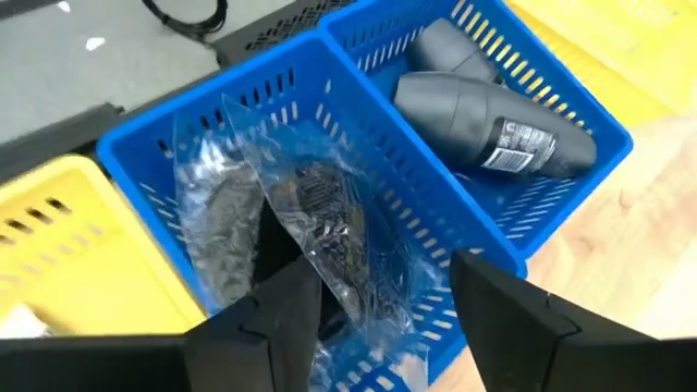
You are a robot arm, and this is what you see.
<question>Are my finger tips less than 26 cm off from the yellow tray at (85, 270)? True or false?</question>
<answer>True.</answer>
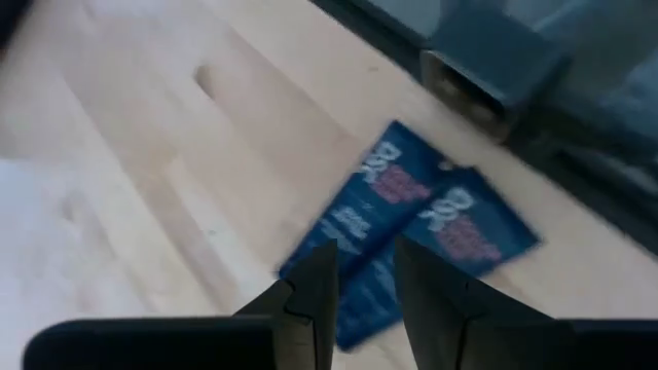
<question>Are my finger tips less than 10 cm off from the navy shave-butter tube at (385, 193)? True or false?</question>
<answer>True.</answer>
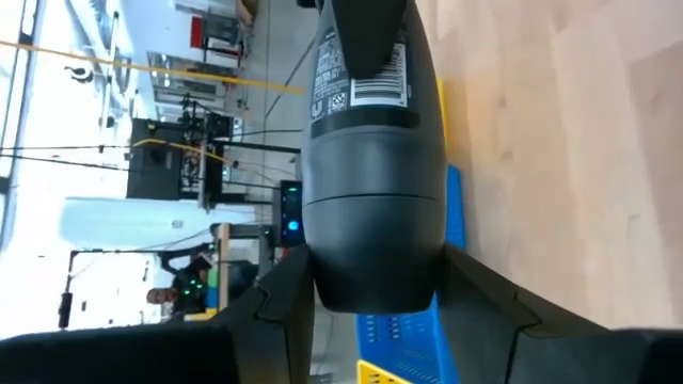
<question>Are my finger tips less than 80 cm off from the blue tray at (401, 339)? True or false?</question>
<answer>True.</answer>
